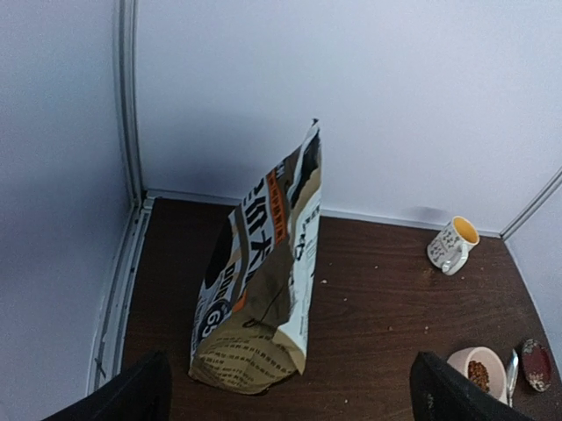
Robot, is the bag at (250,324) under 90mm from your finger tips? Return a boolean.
False
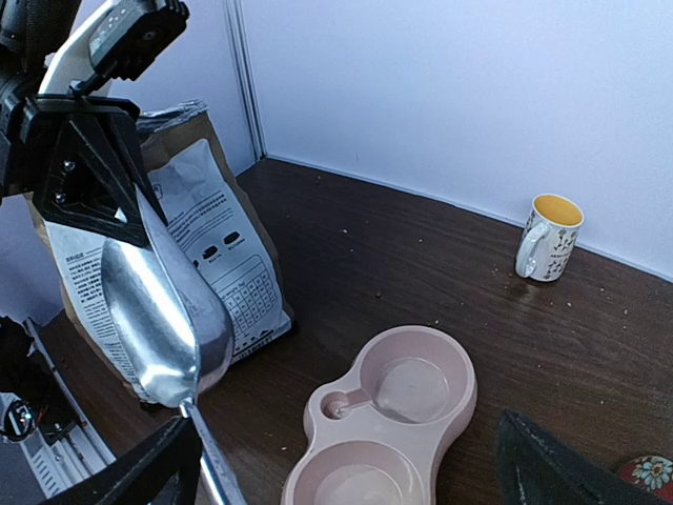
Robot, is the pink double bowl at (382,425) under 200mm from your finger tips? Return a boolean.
False
